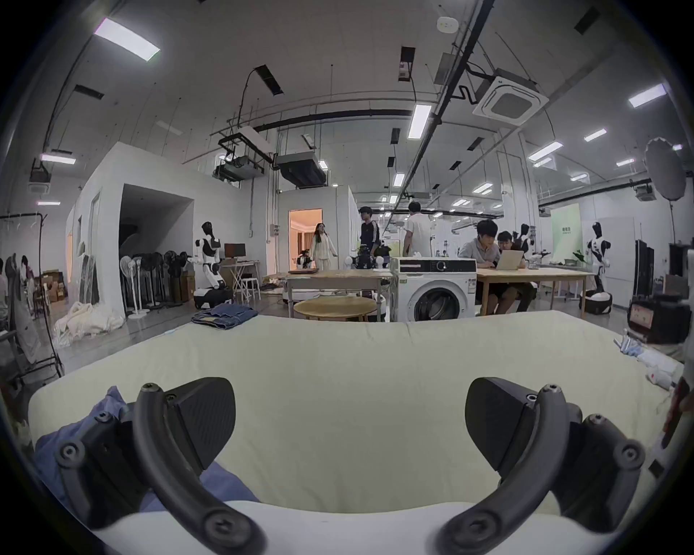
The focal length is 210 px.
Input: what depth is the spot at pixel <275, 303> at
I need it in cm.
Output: Around 390.9 centimetres
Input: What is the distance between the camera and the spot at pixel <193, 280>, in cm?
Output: Around 378.4 centimetres
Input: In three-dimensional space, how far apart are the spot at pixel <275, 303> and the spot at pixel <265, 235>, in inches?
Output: Around 107.8 inches
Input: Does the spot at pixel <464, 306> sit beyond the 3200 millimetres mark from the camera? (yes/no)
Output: No
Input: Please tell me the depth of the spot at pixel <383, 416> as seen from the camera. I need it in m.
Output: Around 0.325 metres
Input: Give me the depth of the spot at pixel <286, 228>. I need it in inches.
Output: Around 253.0 inches
